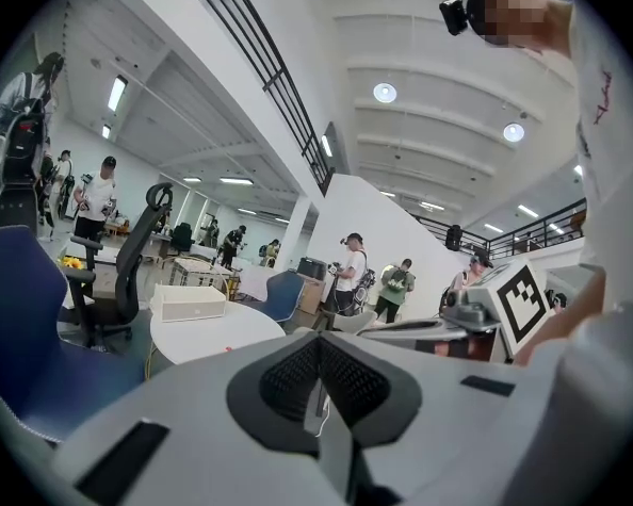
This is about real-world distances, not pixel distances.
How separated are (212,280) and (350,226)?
319.9 centimetres

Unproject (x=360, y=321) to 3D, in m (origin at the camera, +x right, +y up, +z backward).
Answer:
(0.330, -0.513, -1.130)

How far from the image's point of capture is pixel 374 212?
3.860 m

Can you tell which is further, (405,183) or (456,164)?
(405,183)

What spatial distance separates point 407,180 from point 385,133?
8.785 feet

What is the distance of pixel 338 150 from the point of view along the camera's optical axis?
17.667 feet

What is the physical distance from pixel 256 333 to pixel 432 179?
318.08 inches

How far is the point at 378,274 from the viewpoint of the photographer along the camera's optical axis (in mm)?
3574

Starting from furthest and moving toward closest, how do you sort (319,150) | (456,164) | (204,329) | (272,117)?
(456,164)
(319,150)
(272,117)
(204,329)

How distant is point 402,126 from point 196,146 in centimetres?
605.2

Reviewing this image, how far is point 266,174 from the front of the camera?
11.629 ft

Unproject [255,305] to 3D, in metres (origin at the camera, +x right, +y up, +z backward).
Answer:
(-0.587, -0.501, -1.451)

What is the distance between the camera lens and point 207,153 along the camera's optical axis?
2827 millimetres

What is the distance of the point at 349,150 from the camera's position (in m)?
5.134

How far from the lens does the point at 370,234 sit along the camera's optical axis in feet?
12.454

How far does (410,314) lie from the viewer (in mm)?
3197

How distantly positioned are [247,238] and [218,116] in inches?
182.77

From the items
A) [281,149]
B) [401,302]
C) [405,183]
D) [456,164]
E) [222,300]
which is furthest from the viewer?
[405,183]

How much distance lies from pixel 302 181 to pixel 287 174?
0.408 metres

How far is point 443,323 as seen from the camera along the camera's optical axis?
131 millimetres

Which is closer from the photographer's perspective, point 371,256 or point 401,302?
point 401,302

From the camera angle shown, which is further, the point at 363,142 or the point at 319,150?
the point at 363,142

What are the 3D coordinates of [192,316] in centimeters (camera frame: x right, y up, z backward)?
(-43.0, -22.1, -45.8)
